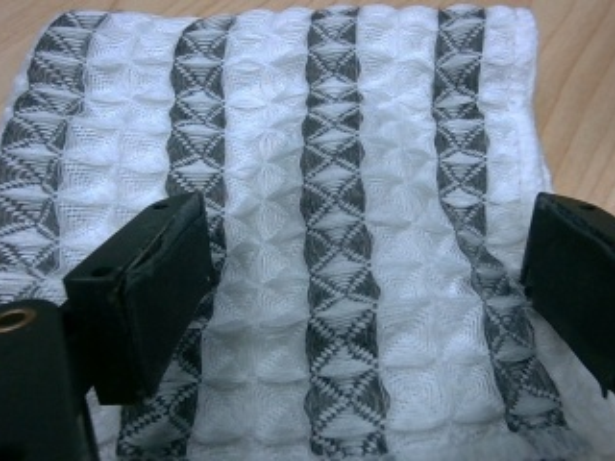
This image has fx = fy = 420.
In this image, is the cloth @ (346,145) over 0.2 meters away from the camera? nope
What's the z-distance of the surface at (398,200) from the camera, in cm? 11.2 centimeters
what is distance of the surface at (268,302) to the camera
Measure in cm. 10.1 centimeters
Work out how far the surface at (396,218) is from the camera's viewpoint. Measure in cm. 10.9 centimeters
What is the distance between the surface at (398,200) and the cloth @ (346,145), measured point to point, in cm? 2.3 centimeters
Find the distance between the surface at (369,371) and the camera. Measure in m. 0.093 meters
